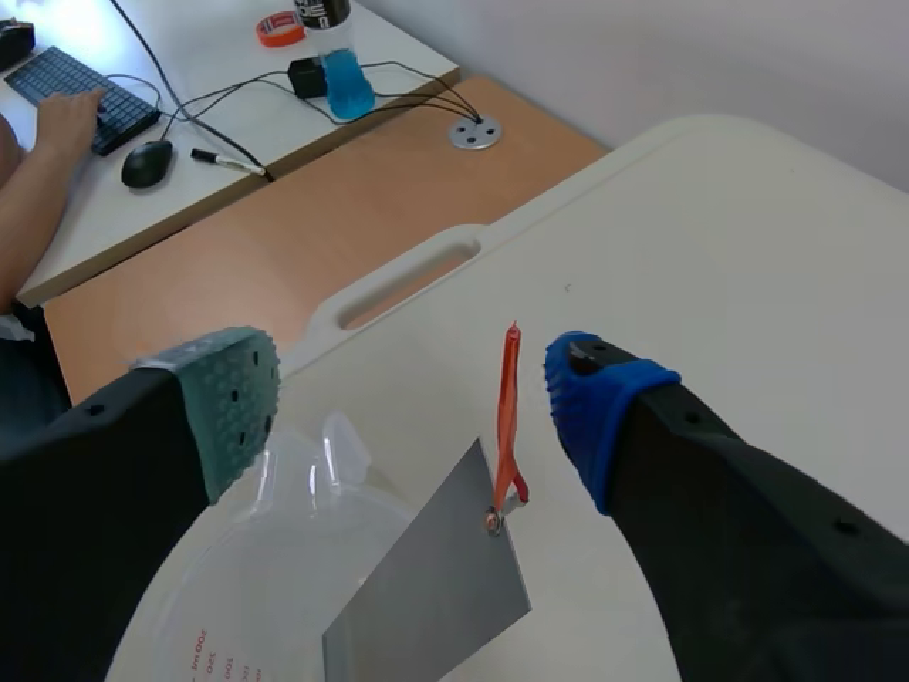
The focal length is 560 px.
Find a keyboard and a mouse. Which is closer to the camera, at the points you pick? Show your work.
Keyboard: at (51, 71), depth: about 101.0 cm
Mouse: at (147, 164), depth: about 78.9 cm
Comparison: 78.9 < 101.0
Closer: mouse
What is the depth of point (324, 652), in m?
0.222
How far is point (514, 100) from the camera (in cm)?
82.1
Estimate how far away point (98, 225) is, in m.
0.756
